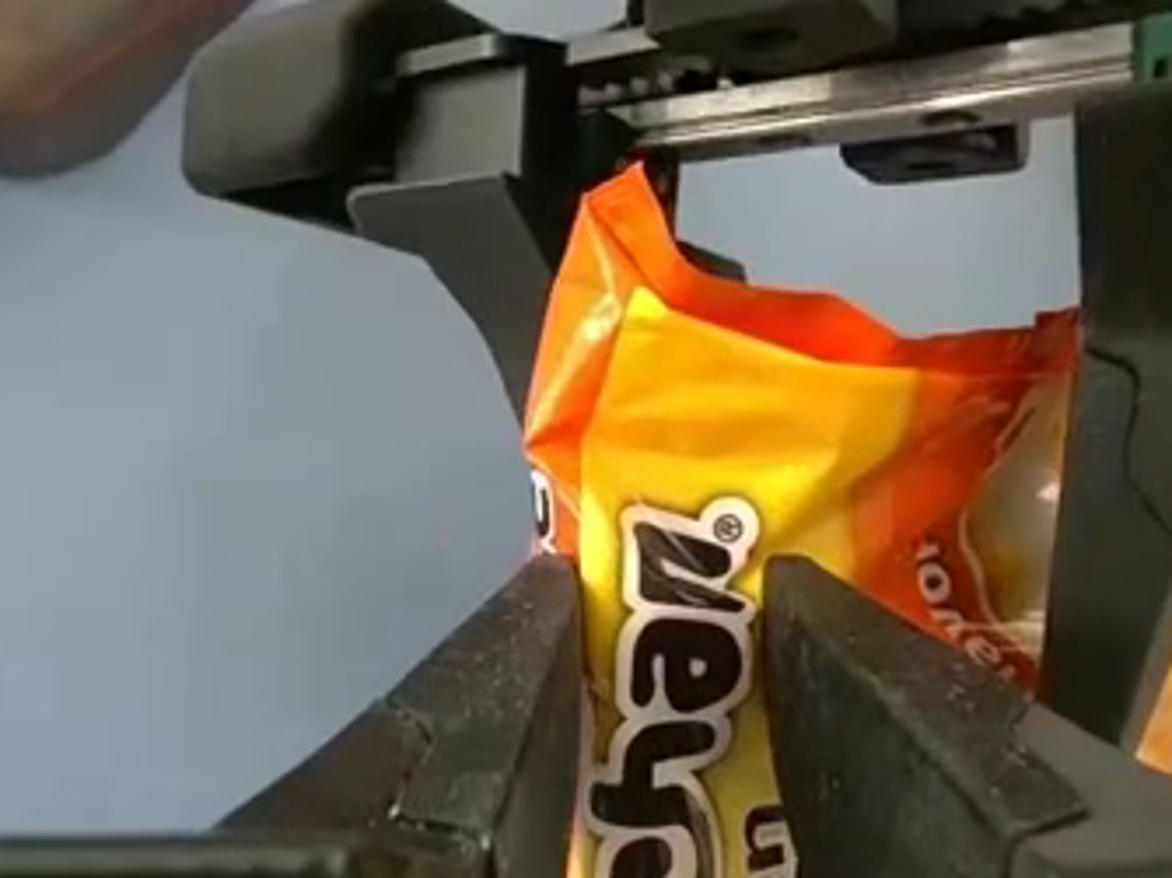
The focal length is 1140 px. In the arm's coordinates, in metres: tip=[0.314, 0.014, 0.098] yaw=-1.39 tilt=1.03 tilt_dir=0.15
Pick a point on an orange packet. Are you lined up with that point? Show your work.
Orange packet: pixel (802, 466)
Going straight down, the gripper lands at: (674, 604)
Gap right in the picture ≈ 0.012 m
Gap up in the picture ≈ 0.008 m
Picture right, in the arm's axes = (cos(yaw), sin(yaw)) = (cos(-1.39), sin(-1.39)) = (0.180, -0.984)
Picture up, in the arm's axes = (-sin(yaw), cos(yaw)) = (0.984, 0.180)
Move = gap right * picture right + gap up * picture up = 0.012 * (0.180, -0.984) + 0.008 * (0.984, 0.180) = (0.010, -0.010) m
New position = tip + move = (0.314, 0.014) + (0.010, -0.010) = (0.324, 0.004) m
Length of the move = sqrt(0.010^2 + (-0.010)^2) = 0.014 m
Lined up (within 0.02 m)? 0.014 < 0.02, so yes
